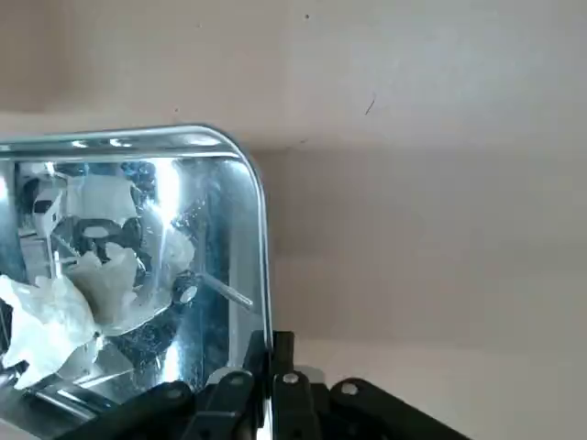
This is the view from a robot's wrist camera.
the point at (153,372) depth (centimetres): 18.6
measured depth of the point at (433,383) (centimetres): 42.3
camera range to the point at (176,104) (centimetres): 35.8
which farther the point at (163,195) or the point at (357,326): point at (357,326)
